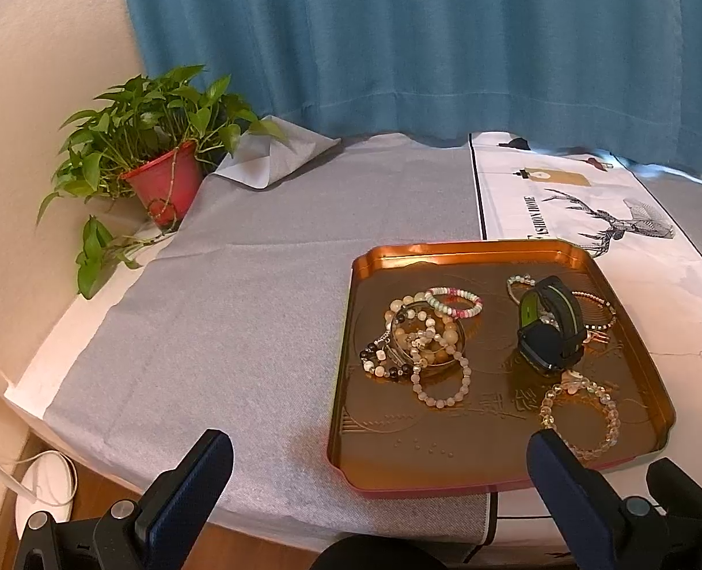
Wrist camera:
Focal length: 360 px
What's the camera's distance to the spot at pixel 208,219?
The range from the camera to the spot at pixel 208,219 is 58.9 cm.

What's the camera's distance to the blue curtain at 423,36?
The range from the camera to the blue curtain at 423,36 is 51.6 cm.

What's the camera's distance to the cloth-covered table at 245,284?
The range from the camera to the cloth-covered table at 245,284 is 40.5 cm.

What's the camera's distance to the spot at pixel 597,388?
The range from the camera to the spot at pixel 597,388 is 20.6 cm.

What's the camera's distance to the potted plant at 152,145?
The range from the camera to the potted plant at 152,145 is 51.5 cm.

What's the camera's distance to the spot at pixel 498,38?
The range from the camera to the spot at pixel 498,38 is 50.7 cm.

